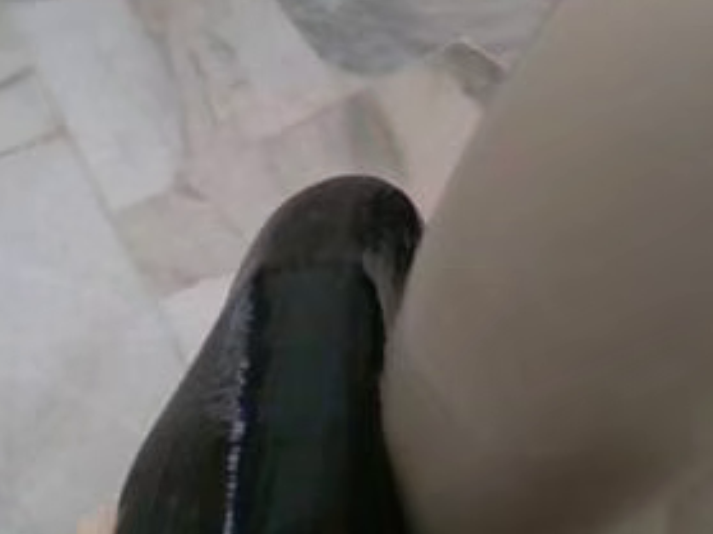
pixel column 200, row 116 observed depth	1137 mm.
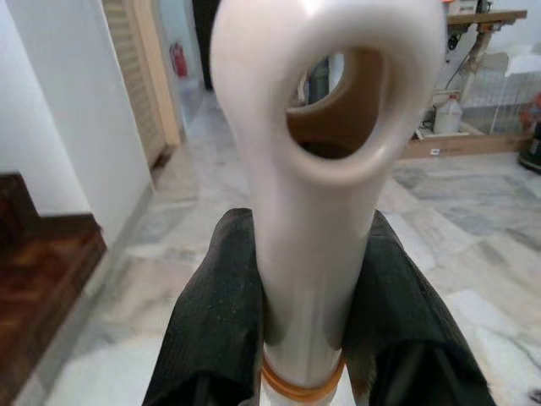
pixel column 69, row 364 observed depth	948 mm.
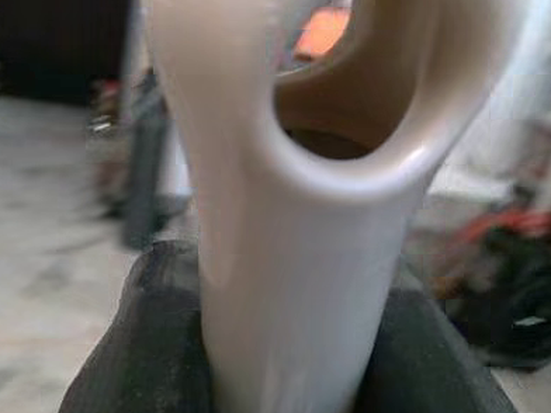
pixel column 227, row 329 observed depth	62 mm.
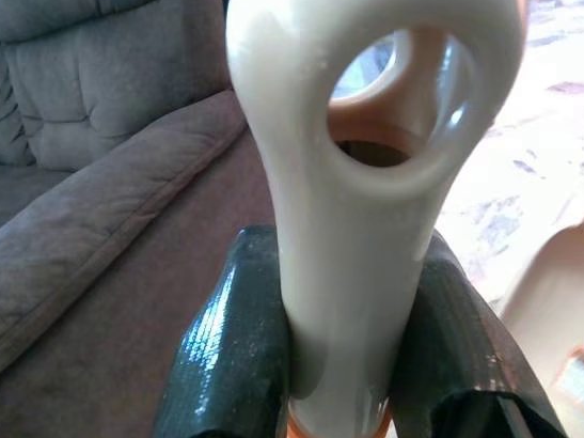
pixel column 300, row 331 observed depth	65 mm.
